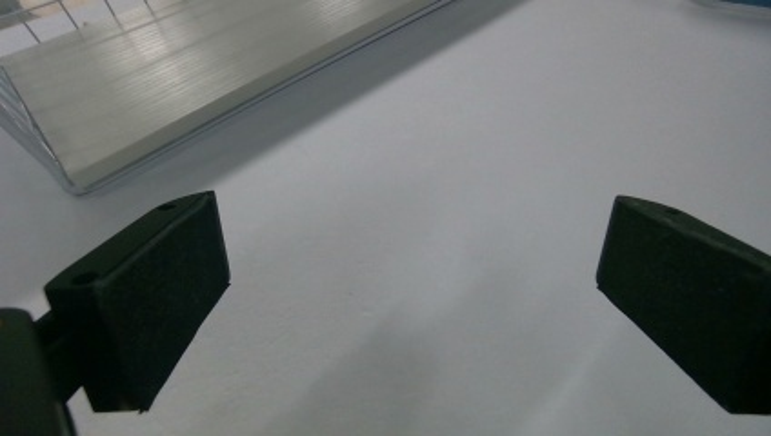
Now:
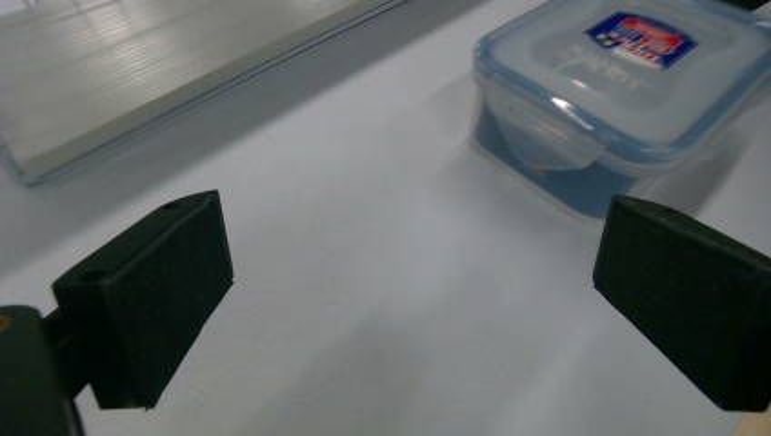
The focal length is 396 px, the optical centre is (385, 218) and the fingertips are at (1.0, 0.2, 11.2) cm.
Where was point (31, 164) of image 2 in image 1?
[80, 175]
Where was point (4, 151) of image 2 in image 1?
[56, 163]
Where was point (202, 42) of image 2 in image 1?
[236, 57]
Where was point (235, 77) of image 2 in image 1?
[267, 89]
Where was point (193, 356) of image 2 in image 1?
[229, 359]
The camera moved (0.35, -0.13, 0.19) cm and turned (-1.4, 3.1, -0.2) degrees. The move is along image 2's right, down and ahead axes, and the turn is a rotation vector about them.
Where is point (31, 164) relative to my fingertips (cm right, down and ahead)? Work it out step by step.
Match in image 1: (80, 175)
Lens distortion: small
With the camera's turn undone = (80, 175) rotated by (1.4, -3.1, 0.2) degrees = (43, 162)
Shift in x = 43 - 31 = 12 px
Pixels from centre = 43 - 385 = -342 px
Depth = (focal length · move right - pixels from centre · move ahead) / shift = (396 · 0.35 - (-342) · 0.19) / 12 = (138.6 - (-64.98)) / 12 = 203.58 / 12 = 17.0 cm
Right of the camera ≈ -15.4 cm
Down from the camera ≈ -2.3 cm
Offset = (right, down, depth) - fingertips = (-15.4, -2.3, 17.0) - (1.0, 0.2, 11.2) = (-16.4, -2.5, 5.8) cm
Is that point where the fingertips would close? no
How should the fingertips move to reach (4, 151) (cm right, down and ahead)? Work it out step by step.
Match in image 1: (56, 163)
Lens distortion: small, but there's too little parallax to triangulate reliably
Depth by eye ≈ 18.5 cm
Right of the camera ≈ -18.0 cm
Down from the camera ≈ -3.1 cm
Offset = (right, down, depth) - fingertips = (-18.0, -3.1, 18.5) - (1.0, 0.2, 11.2) = (-19.0, -3.3, 7.3) cm
Is that point where the fingertips would close? no
